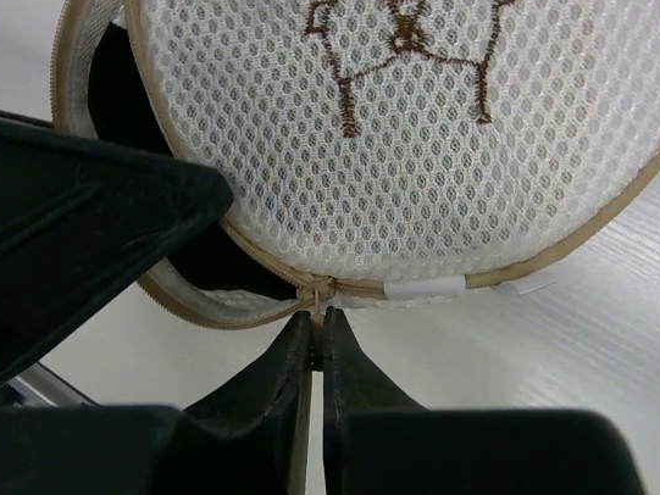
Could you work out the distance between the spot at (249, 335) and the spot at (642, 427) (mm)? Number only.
211
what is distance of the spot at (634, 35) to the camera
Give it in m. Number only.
0.13
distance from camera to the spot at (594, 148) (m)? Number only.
0.13
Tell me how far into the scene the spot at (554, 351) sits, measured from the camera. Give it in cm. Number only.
24
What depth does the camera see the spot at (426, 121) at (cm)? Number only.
13
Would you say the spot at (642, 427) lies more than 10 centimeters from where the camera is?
yes
